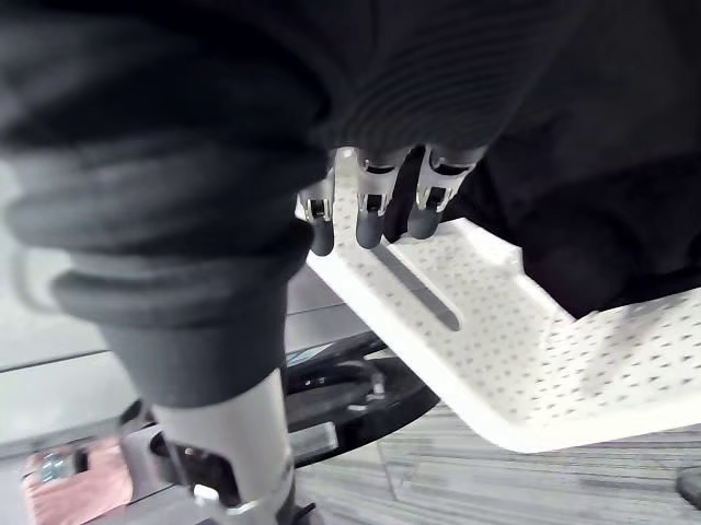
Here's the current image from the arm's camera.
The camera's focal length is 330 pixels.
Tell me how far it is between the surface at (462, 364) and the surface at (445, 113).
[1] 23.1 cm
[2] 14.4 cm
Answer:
1
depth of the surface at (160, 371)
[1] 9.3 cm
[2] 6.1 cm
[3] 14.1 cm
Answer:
2
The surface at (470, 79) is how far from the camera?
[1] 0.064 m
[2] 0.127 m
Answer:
1
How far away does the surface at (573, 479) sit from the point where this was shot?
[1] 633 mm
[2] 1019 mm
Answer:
1
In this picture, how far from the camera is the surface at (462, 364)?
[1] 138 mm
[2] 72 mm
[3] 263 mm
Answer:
3
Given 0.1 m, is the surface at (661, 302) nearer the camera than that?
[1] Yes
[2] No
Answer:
2
